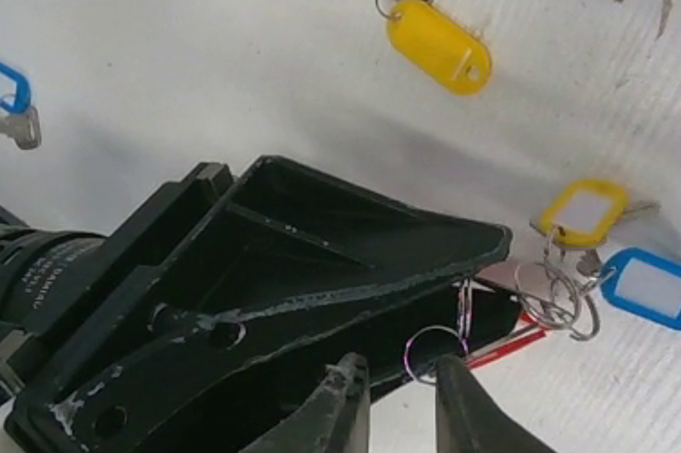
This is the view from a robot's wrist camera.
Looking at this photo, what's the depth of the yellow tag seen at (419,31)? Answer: 27.4 centimetres
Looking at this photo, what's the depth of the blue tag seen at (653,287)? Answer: 26.4 centimetres
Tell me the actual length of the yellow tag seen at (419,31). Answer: 4.7 centimetres
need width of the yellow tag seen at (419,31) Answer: 2.1 centimetres
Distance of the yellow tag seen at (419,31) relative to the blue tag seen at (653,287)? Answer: 13.3 centimetres
